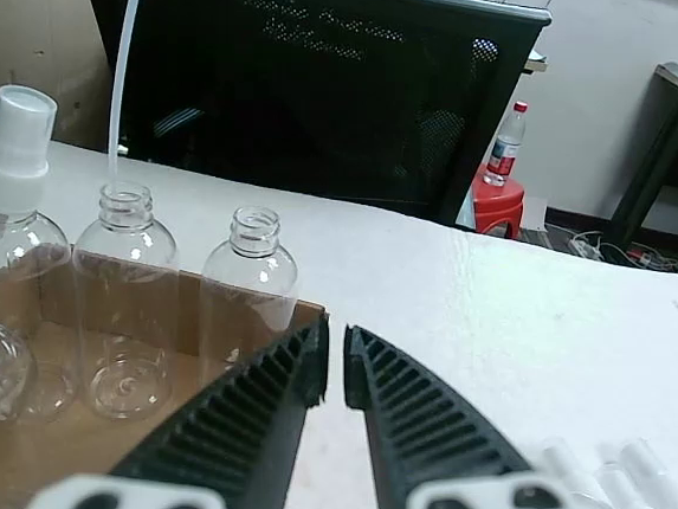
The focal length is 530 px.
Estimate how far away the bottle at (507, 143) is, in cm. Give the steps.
Actual size ≈ 21.6 cm
Edges: (493, 185), (522, 102)
Size in pixels = √((522 - 493)² + (185 - 102)²) = 88 px
Distance = focal length × actual size / size in pixels = 530 × 21.6 / 88 = 130.1 cm
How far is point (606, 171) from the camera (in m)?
2.091
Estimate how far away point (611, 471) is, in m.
0.274
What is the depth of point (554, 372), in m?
0.333
